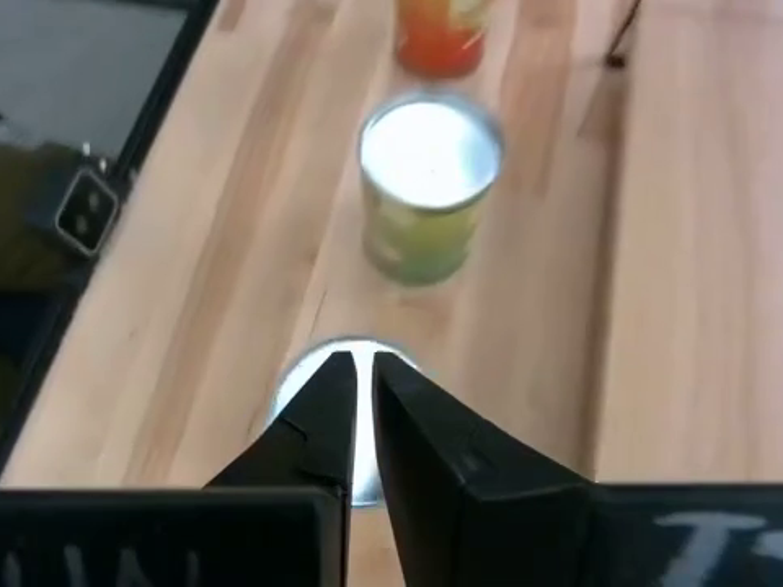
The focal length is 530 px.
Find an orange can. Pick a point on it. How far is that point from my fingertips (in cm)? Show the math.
Where the fingertips would meet: at (373, 380), depth ~ 10.9 cm
Orange can: at (442, 62), depth ~ 36.0 cm
Ahead = object depth - fingertip depth = 36.0 - 10.9 = 25.1 cm
Right of the fingertips ~ 7.2 cm
Down from the fingertips ~ -17.3 cm
Total distance = sqrt(ahead**2 + right**2 + down**2) = sqrt(25.1**2 + 7.2**2 + (-17.3)**2) = 31.3 cm
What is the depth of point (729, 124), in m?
0.294
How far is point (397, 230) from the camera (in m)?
0.266
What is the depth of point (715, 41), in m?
0.316
